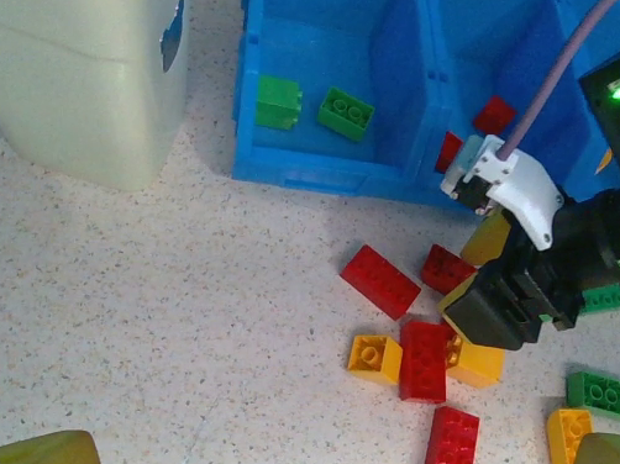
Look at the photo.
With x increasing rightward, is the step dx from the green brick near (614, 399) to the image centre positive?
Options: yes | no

no

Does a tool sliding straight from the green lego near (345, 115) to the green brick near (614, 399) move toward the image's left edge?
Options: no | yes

no

